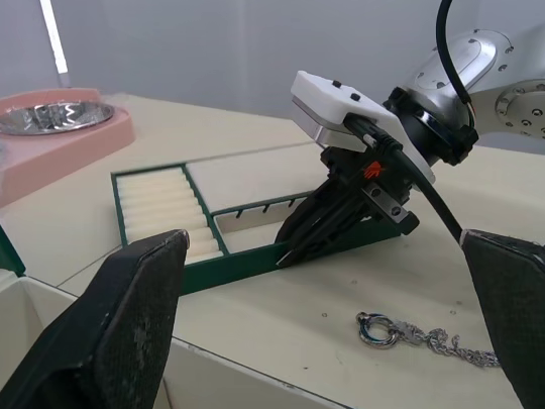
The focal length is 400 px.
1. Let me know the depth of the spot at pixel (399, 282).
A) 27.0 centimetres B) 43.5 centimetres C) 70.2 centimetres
A) 27.0 centimetres
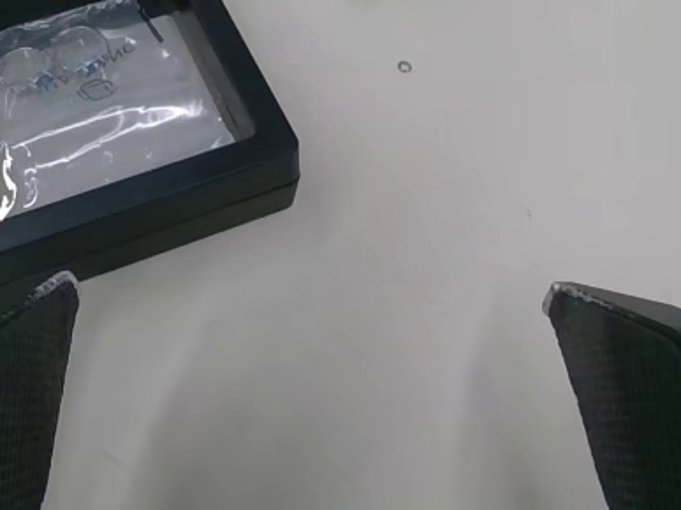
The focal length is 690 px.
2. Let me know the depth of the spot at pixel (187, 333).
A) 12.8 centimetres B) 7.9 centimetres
A) 12.8 centimetres
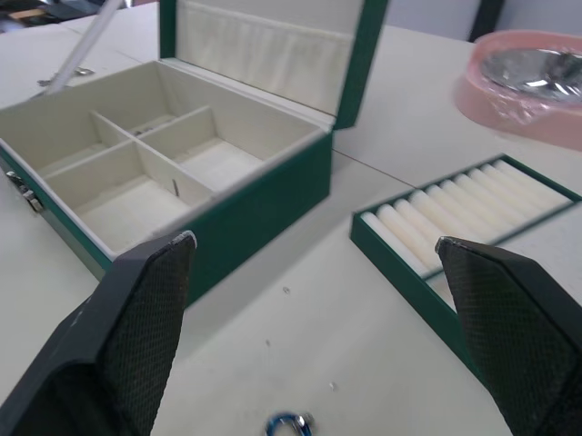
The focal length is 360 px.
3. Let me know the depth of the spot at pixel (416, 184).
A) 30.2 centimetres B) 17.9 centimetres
A) 30.2 centimetres
